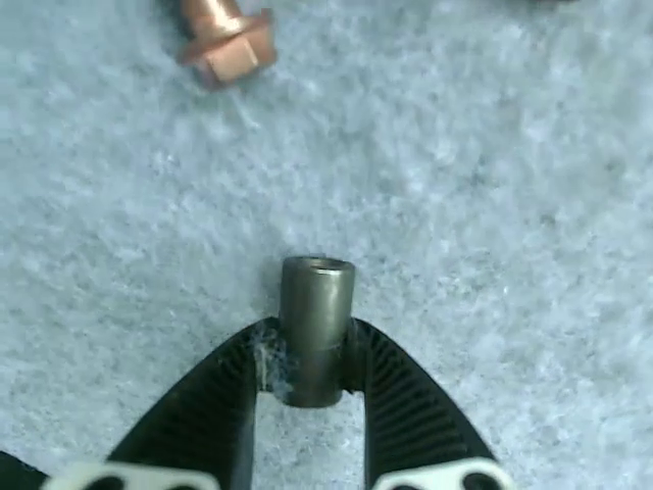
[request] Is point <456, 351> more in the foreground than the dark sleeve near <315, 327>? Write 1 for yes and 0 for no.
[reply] 0
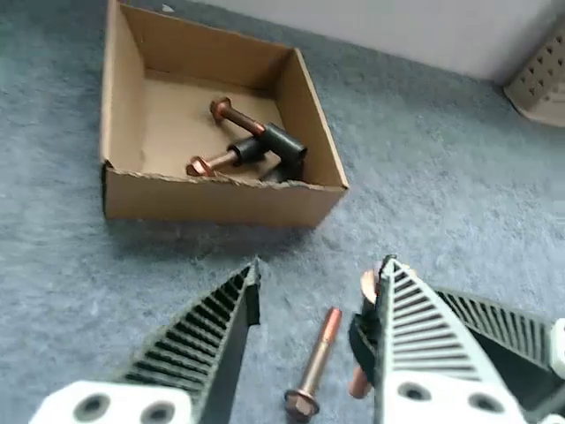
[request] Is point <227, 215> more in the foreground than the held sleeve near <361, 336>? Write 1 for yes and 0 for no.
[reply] 0
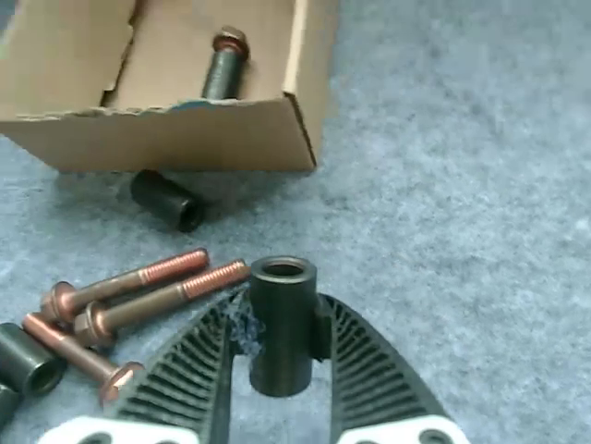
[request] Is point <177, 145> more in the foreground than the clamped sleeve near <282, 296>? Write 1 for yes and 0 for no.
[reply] 0
